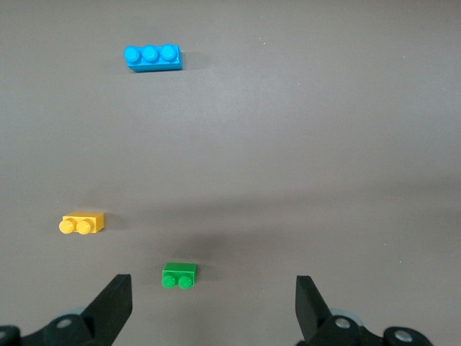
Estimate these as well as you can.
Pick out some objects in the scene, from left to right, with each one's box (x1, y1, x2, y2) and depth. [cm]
- yellow toy brick: [59, 212, 104, 234]; 51.5 cm
- blue toy brick: [124, 43, 182, 72]; 48.1 cm
- green toy brick: [162, 262, 197, 290]; 54.2 cm

